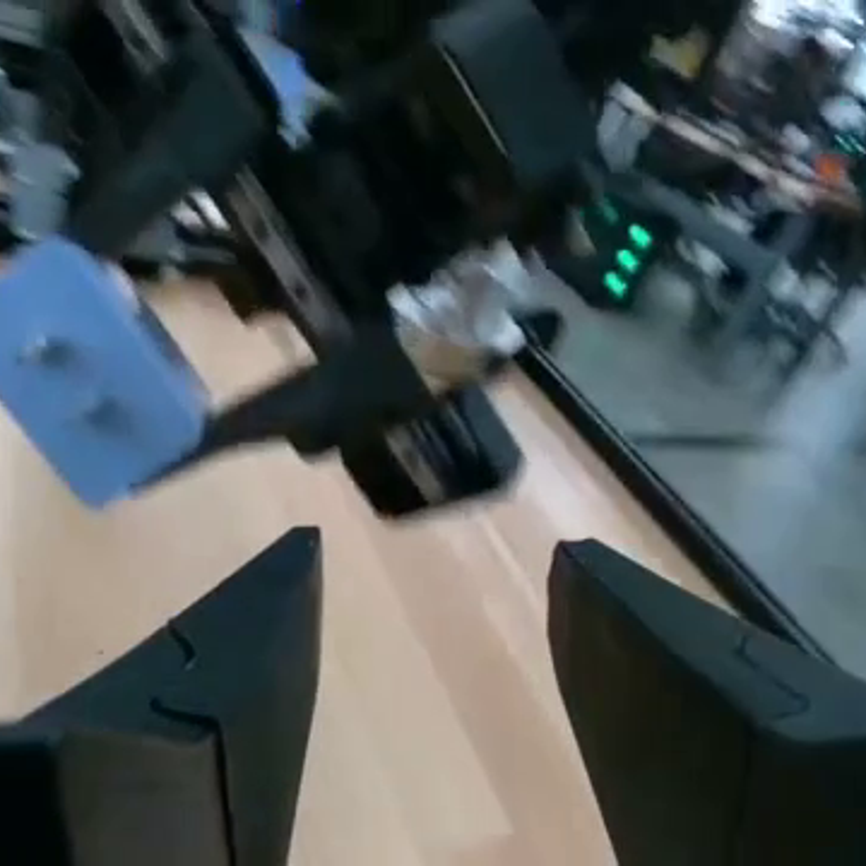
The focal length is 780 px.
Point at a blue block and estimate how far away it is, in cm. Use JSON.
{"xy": [66, 345], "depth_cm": 14.3}
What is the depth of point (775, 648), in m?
0.070
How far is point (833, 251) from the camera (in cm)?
331.9
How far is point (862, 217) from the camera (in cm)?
313.1
